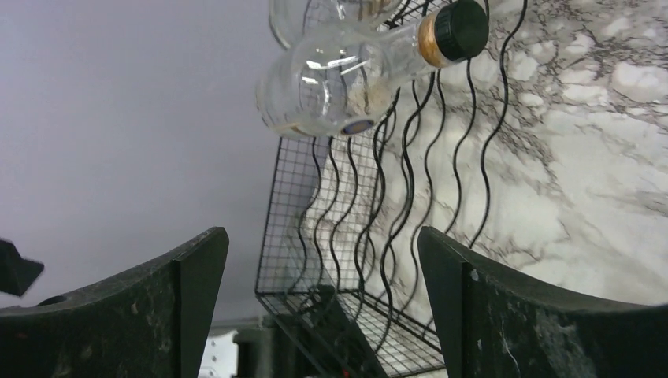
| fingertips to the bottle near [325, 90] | 143 mm |
